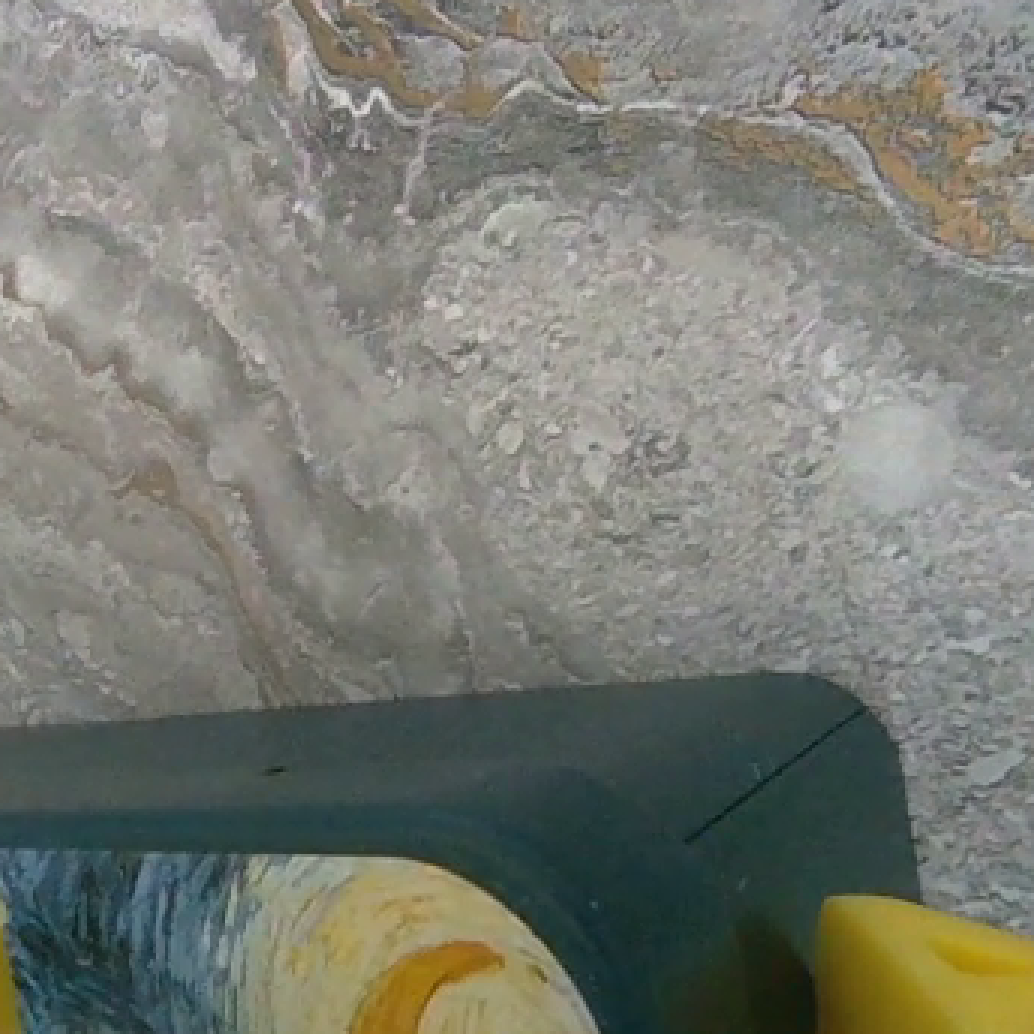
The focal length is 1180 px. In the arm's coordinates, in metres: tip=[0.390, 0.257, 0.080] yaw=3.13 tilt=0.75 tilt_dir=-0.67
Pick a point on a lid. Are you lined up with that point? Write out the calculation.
Lid: at (332, 1008)
Spot straight below the gripper: (405, 971)
Gap right in the picture ≈ 0.003 m
Gap up in the picture ≈ 0.003 m
Picture right, in the arm's axes = (cos(yaw), sin(yaw)) = (cos(3.13), sin(3.13)) = (-1.000, 0.012)
Picture up, in the arm's axes = (-sin(yaw), cos(yaw)) = (-0.012, -1.000)
Move = gap right × picture right + gap up × picture up = 0.003 × (-1.000, 0.012) + 0.003 × (-0.012, -1.000) = (-0.003, -0.003) m
Target = tip + move = (0.390, 0.257) + (-0.003, -0.003) = (0.387, 0.254) m
Distance to move = √((-0.003)² + (-0.003)²) = 0.004 m
Lined up (within 0.02 m)? 0.004 < 0.02, so yes
